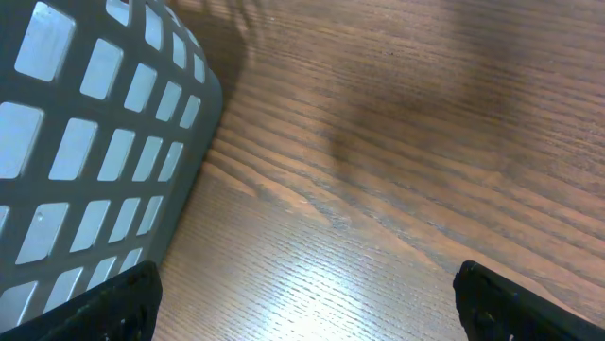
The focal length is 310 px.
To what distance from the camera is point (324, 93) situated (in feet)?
0.729

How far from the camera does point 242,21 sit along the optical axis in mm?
242

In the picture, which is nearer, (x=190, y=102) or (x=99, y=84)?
(x=99, y=84)

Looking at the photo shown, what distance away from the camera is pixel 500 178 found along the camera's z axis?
0.627 feet

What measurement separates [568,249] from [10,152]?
0.881 ft

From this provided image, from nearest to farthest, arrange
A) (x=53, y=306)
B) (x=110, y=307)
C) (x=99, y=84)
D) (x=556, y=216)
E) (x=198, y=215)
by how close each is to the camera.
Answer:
(x=110, y=307)
(x=99, y=84)
(x=53, y=306)
(x=556, y=216)
(x=198, y=215)

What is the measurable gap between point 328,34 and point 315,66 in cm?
2.6

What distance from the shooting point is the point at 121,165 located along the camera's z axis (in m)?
0.145

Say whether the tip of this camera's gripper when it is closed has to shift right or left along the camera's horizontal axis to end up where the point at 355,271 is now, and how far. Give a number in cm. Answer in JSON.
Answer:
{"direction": "right", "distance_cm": 3.6}

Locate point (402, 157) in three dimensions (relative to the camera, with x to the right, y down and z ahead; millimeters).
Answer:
(66, -9, 206)

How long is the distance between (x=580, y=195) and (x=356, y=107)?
145 millimetres

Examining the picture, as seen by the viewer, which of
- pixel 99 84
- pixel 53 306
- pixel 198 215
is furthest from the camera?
pixel 198 215

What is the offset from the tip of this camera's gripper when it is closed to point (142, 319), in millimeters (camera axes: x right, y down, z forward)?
(-46, 10, -6)

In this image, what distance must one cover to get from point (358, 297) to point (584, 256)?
0.135 m

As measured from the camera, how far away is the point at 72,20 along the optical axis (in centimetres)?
10.0

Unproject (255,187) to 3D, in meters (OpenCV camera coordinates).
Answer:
(-0.036, 0.012, 0.228)

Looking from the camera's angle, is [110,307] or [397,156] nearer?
[110,307]

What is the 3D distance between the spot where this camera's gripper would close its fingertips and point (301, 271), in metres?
0.125

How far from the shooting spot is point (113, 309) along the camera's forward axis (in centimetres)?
7.7

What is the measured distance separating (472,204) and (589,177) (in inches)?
2.61

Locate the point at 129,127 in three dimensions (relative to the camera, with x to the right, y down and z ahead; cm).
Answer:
(-8.1, -2.0, 14.1)

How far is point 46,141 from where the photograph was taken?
10.6 centimetres

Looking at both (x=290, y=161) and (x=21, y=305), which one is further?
(x=290, y=161)

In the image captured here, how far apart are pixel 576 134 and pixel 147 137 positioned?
9.67 inches

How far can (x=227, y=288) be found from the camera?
22.7cm

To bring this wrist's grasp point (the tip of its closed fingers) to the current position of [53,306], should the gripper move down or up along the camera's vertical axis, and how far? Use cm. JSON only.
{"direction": "down", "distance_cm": 2.9}

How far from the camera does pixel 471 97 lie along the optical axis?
199 mm
